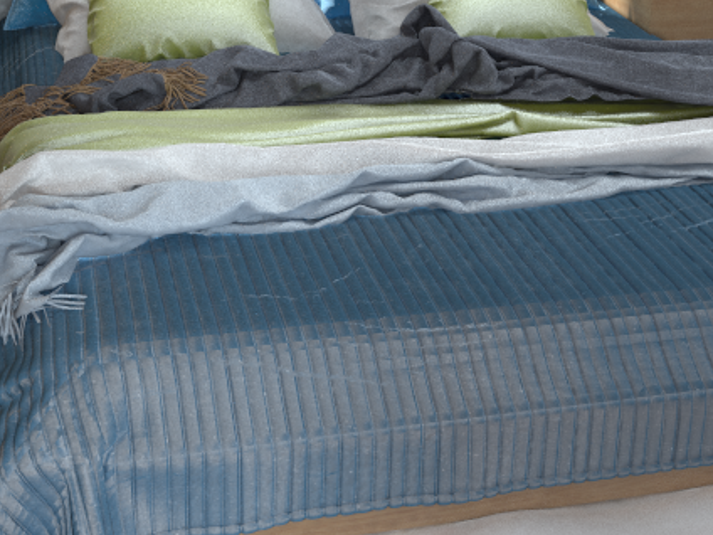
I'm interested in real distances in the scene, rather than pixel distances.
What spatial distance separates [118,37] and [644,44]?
4.30 feet

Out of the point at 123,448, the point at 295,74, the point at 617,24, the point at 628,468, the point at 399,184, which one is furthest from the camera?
the point at 617,24

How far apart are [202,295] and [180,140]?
0.51 meters

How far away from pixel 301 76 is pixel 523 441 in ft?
3.75

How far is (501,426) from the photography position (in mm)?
2496

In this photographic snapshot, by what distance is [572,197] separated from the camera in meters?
3.04

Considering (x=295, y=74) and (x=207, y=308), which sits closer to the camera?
(x=207, y=308)

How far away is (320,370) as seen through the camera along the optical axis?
249cm

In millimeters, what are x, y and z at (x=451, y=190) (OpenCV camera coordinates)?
(192, -151, 3023)

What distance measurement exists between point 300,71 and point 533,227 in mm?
765

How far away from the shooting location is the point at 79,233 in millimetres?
2719

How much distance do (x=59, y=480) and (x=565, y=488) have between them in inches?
32.6

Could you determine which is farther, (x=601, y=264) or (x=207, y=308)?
(x=601, y=264)

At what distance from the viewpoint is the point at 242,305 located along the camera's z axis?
2609 mm

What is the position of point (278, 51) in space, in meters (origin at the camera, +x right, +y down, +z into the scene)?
(-0.20, -0.54, 3.78)

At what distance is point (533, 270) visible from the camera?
109 inches

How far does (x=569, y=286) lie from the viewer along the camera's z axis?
2.70 meters

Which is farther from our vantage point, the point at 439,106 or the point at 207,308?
the point at 439,106

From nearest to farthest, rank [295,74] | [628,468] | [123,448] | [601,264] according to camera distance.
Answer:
[123,448], [628,468], [601,264], [295,74]

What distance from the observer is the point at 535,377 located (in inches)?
100

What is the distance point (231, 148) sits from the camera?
9.96 feet

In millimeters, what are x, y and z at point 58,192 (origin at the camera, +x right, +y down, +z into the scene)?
(-560, -145, 2864)

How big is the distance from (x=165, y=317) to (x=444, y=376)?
0.47 metres
